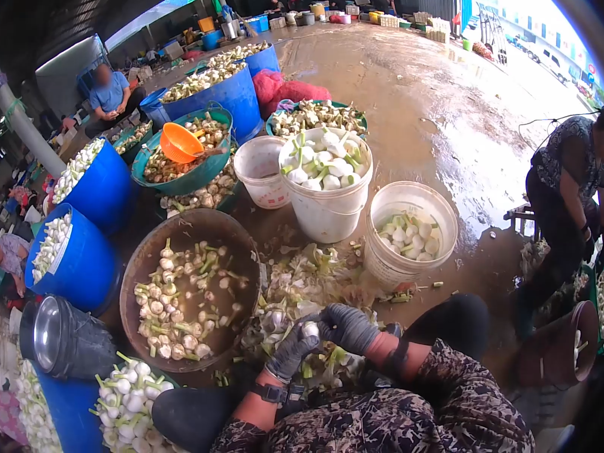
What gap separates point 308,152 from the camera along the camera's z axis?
701mm

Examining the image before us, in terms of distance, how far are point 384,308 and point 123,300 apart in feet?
3.44

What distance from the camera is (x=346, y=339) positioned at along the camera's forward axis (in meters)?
0.39

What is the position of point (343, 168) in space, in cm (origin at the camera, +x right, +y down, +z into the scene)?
(12.6, -17.4, 67.1)

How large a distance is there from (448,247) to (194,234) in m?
0.98

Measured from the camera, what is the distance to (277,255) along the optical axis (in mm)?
949

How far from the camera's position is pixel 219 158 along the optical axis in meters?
0.85

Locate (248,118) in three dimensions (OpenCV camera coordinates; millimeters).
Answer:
(-307, -647, 1258)

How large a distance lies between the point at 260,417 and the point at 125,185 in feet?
4.39

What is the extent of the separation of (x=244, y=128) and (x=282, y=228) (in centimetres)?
68.2

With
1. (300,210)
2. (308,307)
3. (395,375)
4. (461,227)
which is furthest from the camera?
(461,227)

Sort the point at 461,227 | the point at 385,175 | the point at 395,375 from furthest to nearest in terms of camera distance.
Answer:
the point at 385,175 > the point at 461,227 > the point at 395,375

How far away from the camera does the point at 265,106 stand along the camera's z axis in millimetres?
1365

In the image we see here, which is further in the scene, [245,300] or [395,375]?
[245,300]

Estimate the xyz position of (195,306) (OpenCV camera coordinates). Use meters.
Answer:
(-0.416, 0.317, 0.805)

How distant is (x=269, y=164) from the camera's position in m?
1.10

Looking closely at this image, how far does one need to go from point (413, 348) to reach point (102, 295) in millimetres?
1434

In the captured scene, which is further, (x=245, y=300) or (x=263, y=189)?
(x=263, y=189)

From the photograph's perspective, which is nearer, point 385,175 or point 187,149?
point 187,149

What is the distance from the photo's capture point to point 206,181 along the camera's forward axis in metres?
0.89

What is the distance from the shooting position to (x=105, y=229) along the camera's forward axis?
96.4cm

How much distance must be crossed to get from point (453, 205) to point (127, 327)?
1.52 meters

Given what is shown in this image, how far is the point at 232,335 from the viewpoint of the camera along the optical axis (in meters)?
0.74
